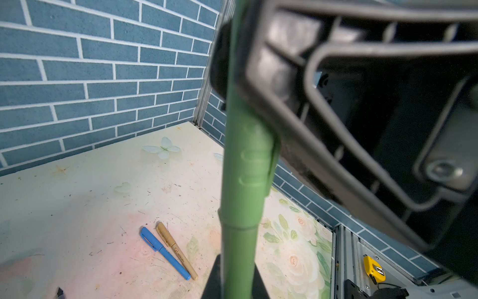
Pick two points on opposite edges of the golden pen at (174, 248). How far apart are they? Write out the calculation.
Real size ≈ 13.3 cm
Edges: (157, 224), (196, 279)
Size in the image = √((196 - 157)² + (279 - 224)²) = 67 px
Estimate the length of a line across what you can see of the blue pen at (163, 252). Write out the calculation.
Real size ≈ 13.5 cm
Edges: (141, 230), (189, 279)
Size in the image = √((189 - 141)² + (279 - 230)²) = 69 px
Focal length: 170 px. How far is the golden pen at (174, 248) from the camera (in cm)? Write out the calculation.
Distance = focal length × real size / size in the image = 170 × 13.3 / 67 = 33.7 cm
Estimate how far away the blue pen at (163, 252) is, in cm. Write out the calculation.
Distance = focal length × real size / size in the image = 170 × 13.5 / 69 = 33.3 cm
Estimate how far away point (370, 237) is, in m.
0.591
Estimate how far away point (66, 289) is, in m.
0.260
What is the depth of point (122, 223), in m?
0.354
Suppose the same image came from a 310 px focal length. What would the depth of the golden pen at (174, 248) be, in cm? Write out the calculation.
Distance = focal length × real size / size in the image = 310 × 13.3 / 67 = 61.5 cm
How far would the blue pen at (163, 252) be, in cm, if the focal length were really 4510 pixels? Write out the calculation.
Distance = focal length × real size / size in the image = 4510 × 13.5 / 69 = 882.4 cm
